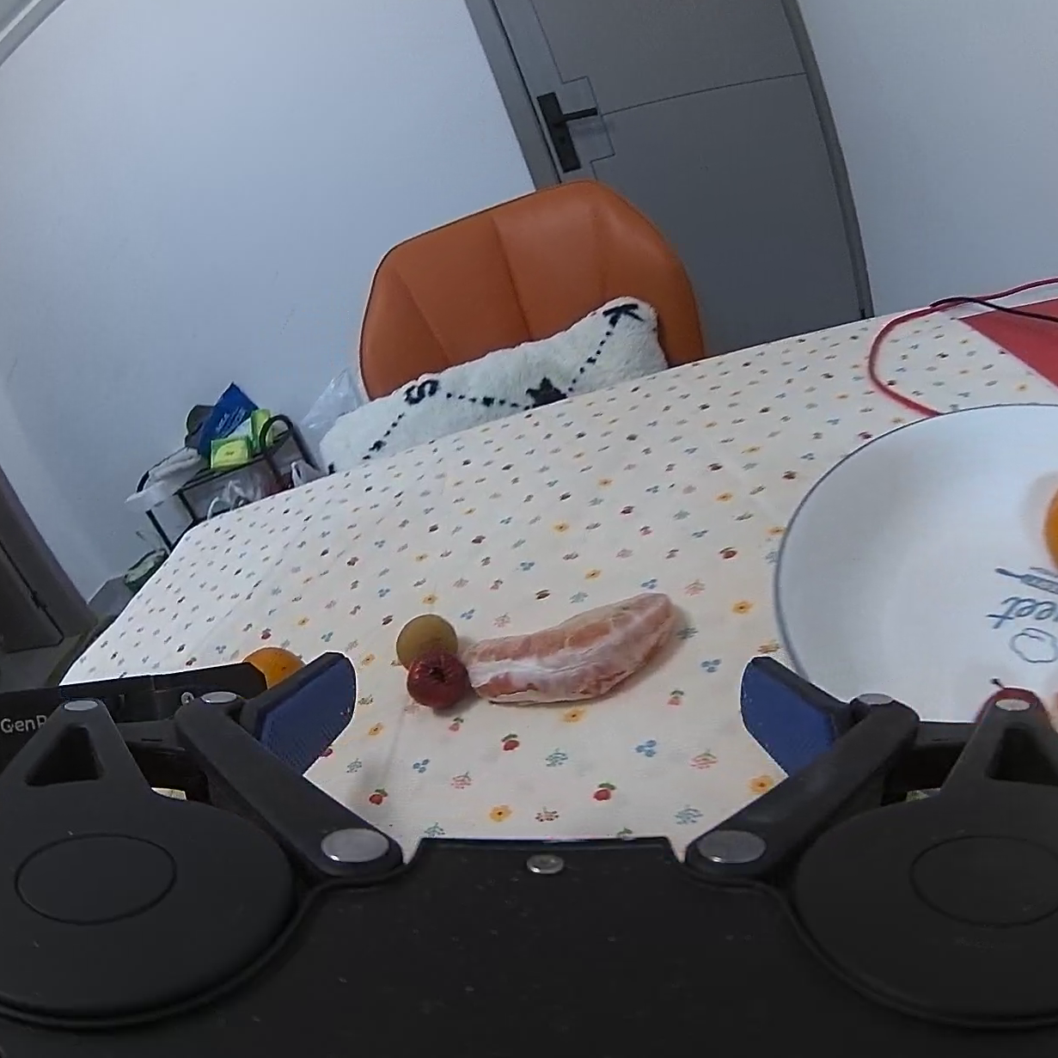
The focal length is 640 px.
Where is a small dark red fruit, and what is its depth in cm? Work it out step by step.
Location: (438, 679)
Edges: (409, 694), (464, 666)
Apparent span = sqrt((464 - 409)^2 + (694 - 666)^2) = 62 px
Physical span ≈ 2.5 cm
Depth = focal length * physical span / apparent span = 640 * 2.5 / 62 = 25.8 cm
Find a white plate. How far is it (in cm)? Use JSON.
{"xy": [915, 583], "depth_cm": 21.5}
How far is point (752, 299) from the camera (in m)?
1.750
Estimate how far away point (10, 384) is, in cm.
193.9
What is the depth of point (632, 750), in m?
0.208
